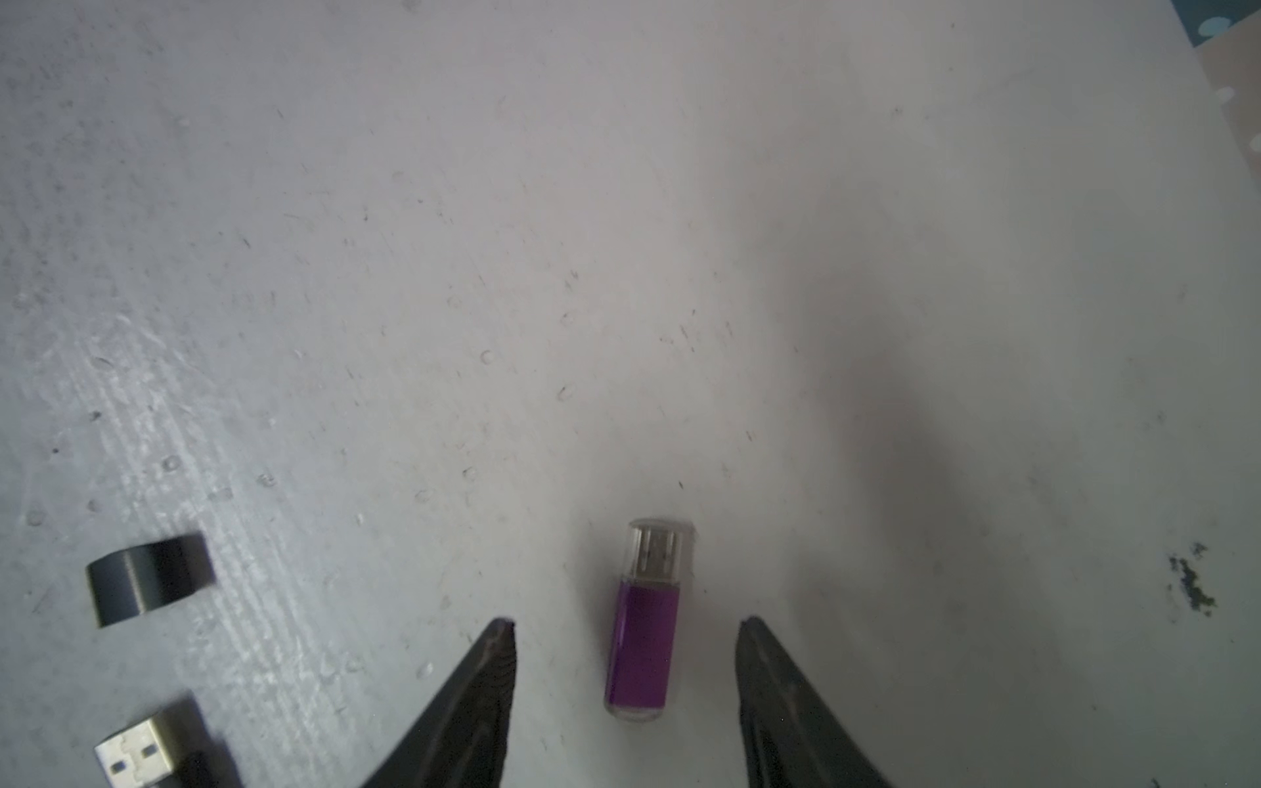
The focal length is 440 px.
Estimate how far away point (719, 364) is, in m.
0.145
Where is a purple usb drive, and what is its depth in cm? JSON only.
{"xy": [654, 562], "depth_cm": 13.3}
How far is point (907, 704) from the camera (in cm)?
15.0
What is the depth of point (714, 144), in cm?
15.2
